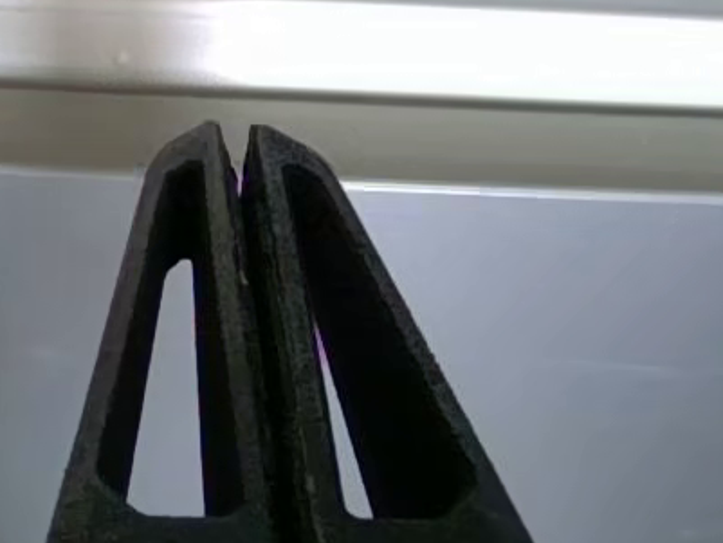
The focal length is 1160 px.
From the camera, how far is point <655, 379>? Around 66.0 cm
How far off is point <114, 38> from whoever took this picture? Around 55.2 cm
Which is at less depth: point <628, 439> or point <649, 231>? Point <649, 231>
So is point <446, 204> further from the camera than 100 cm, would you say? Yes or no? No
